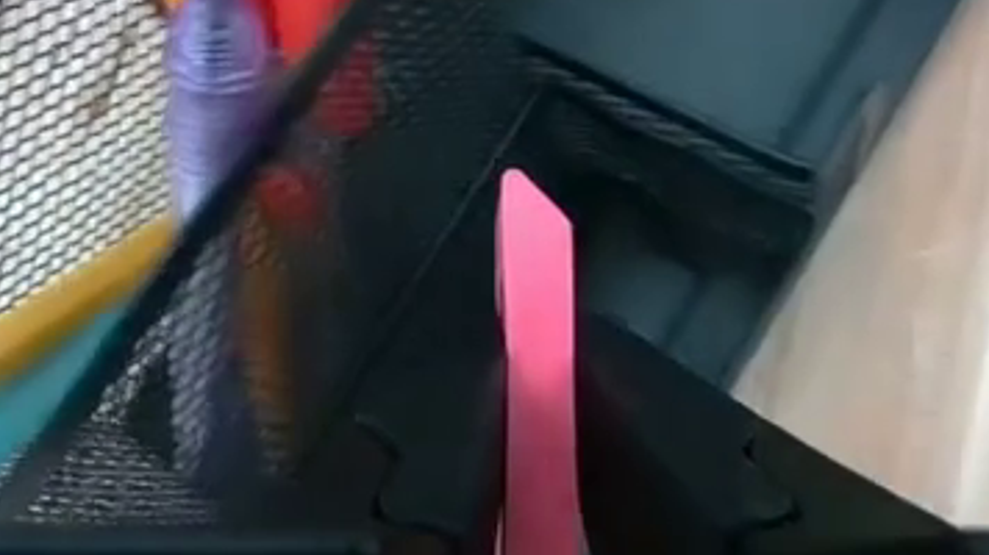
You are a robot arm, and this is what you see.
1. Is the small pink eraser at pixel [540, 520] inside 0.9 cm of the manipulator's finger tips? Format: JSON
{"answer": false}
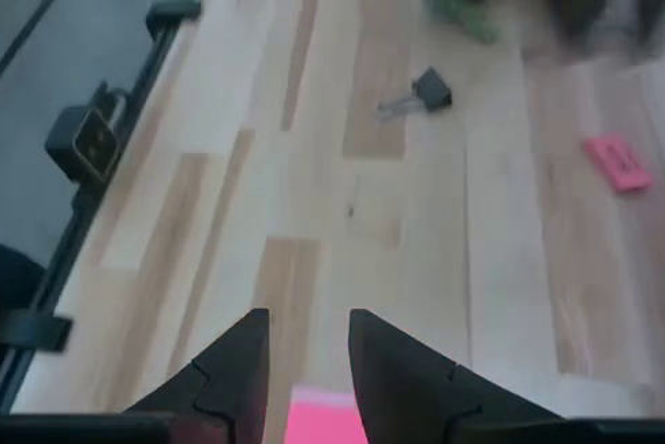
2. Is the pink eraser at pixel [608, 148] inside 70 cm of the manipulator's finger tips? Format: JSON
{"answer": true}
